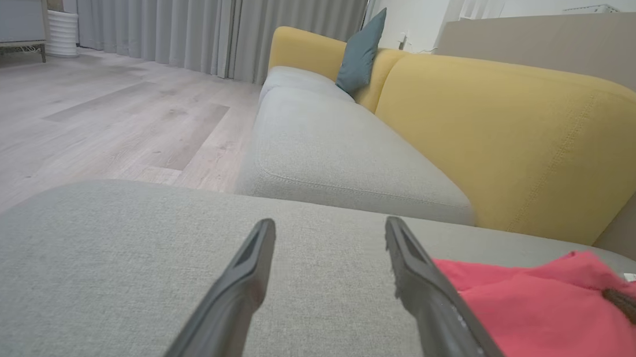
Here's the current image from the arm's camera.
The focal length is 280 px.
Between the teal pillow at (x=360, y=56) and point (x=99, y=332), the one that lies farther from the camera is the teal pillow at (x=360, y=56).
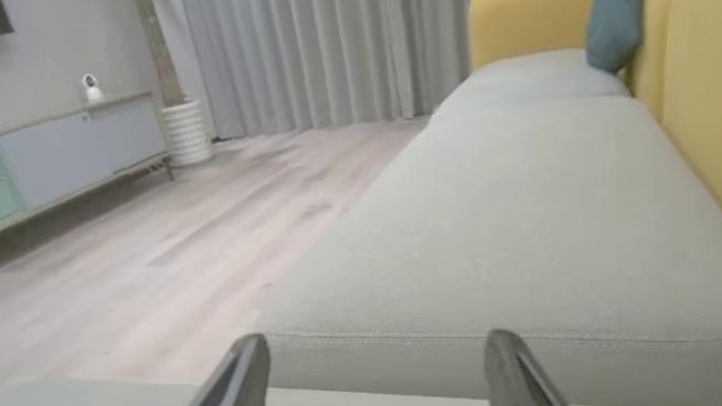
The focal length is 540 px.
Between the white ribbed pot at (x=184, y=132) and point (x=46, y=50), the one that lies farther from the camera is the white ribbed pot at (x=184, y=132).
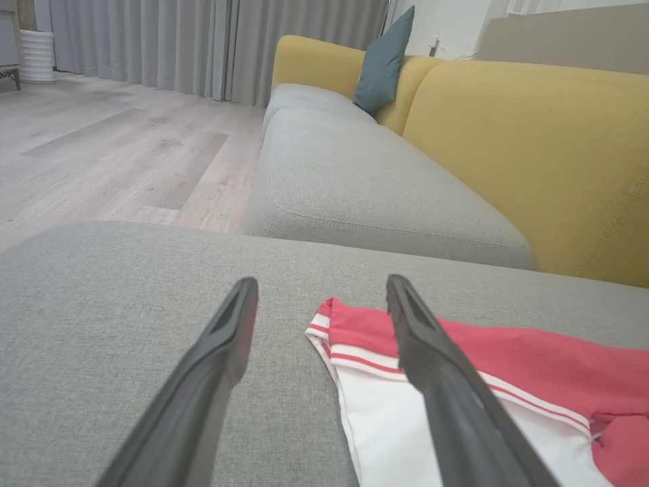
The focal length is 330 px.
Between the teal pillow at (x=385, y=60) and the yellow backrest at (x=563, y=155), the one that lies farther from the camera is the teal pillow.
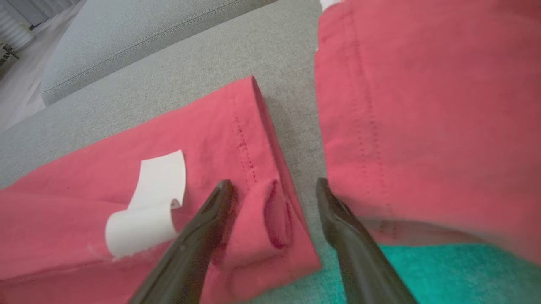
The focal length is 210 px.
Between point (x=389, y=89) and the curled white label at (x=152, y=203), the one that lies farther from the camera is the curled white label at (x=152, y=203).
